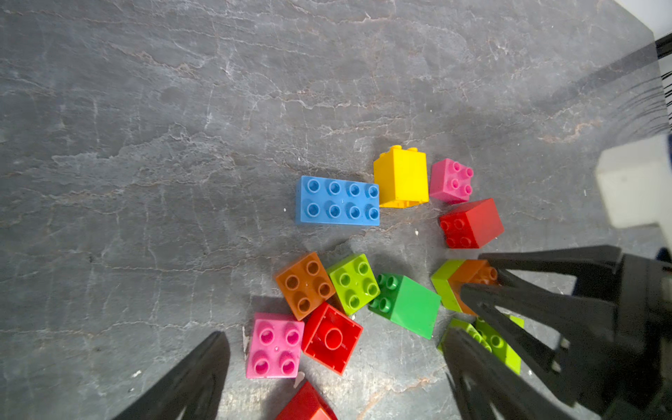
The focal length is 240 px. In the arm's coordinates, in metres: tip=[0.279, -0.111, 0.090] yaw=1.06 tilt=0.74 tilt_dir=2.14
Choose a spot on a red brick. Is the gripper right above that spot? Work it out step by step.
Red brick: at (332, 338)
Going straight down, the gripper lands at: (296, 311)
Gap right in the image ≈ 0.026 m
Gap up in the image ≈ -0.019 m
Image right, in the arm's axes = (cos(yaw), sin(yaw)) = (cos(1.06), sin(1.06)) = (0.489, 0.872)
Image up, in the arm's axes = (-sin(yaw), cos(yaw)) = (-0.872, 0.489)
Move = gap right × image right + gap up × image up = 0.026 × (0.489, 0.872) + (-0.019) × (-0.872, 0.489) = (0.029, 0.013) m
Target = tip + move = (0.279, -0.111) + (0.029, 0.013) = (0.308, -0.098) m
Length of the move = √(0.029² + 0.013²) = 0.032 m
Lined up (within 0.02 m)? 0.032 ≥ 0.02, so no
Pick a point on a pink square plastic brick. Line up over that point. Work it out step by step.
Pink square plastic brick: at (274, 345)
Going straight down, the gripper lands at: (296, 311)
Gap right in the image ≈ -0.013 m
Gap up in the image ≈ -0.019 m
Image right, in the arm's axes = (cos(yaw), sin(yaw)) = (cos(1.06), sin(1.06)) = (0.489, 0.872)
Image up, in the arm's axes = (-sin(yaw), cos(yaw)) = (-0.872, 0.489)
Move = gap right × image right + gap up × image up = -0.013 × (0.489, 0.872) + (-0.019) × (-0.872, 0.489) = (0.010, -0.021) m
Target = tip + move = (0.279, -0.111) + (0.010, -0.021) = (0.289, -0.132) m
Length of the move = √(0.010² + (-0.021)²) = 0.023 m
Lined up already (within 0.02 m)? 0.023 ≥ 0.02, so no
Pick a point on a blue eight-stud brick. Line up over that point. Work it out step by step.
Blue eight-stud brick: at (337, 201)
Going straight down, the gripper lands at: (296, 311)
Gap right in the image ≈ 0.028 m
Gap up in the image ≈ 0.070 m
Image right, in the arm's axes = (cos(yaw), sin(yaw)) = (cos(1.06), sin(1.06)) = (0.489, 0.872)
Image up, in the arm's axes = (-sin(yaw), cos(yaw)) = (-0.872, 0.489)
Move = gap right × image right + gap up × image up = 0.028 × (0.489, 0.872) + 0.070 × (-0.872, 0.489) = (-0.047, 0.059) m
Target = tip + move = (0.279, -0.111) + (-0.047, 0.059) = (0.232, -0.052) m
Length of the move = √((-0.047)² + 0.059²) = 0.075 m
Lined up already (within 0.02 m)? 0.075 ≥ 0.02, so no
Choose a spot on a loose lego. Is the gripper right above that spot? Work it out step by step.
Loose lego: at (354, 283)
Going straight down, the gripper lands at: (296, 311)
Gap right in the image ≈ 0.042 m
Gap up in the image ≈ 0.015 m
Image right, in the arm's axes = (cos(yaw), sin(yaw)) = (cos(1.06), sin(1.06)) = (0.489, 0.872)
Image up, in the arm's axes = (-sin(yaw), cos(yaw)) = (-0.872, 0.489)
Move = gap right × image right + gap up × image up = 0.042 × (0.489, 0.872) + 0.015 × (-0.872, 0.489) = (0.007, 0.044) m
Target = tip + move = (0.279, -0.111) + (0.007, 0.044) = (0.286, -0.067) m
Length of the move = √(0.007² + 0.044²) = 0.045 m
Lined up (within 0.02 m)? 0.045 ≥ 0.02, so no
